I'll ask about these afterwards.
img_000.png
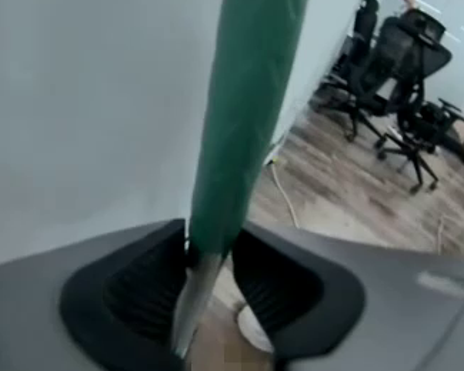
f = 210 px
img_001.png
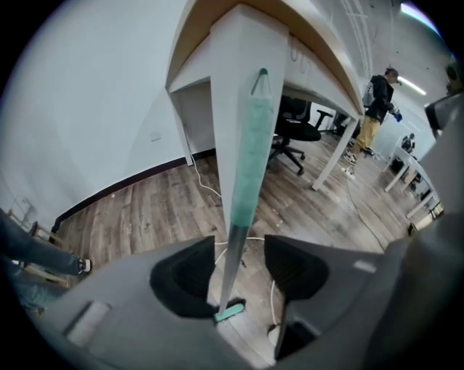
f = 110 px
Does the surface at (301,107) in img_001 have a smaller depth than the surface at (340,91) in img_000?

Yes

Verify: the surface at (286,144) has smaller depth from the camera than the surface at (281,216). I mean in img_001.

No

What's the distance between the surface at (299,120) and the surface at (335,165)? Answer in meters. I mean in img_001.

0.93 m

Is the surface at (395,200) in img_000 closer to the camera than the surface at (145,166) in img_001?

No

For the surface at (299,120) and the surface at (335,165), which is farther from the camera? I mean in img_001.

The surface at (335,165)

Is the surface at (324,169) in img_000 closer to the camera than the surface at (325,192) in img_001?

No

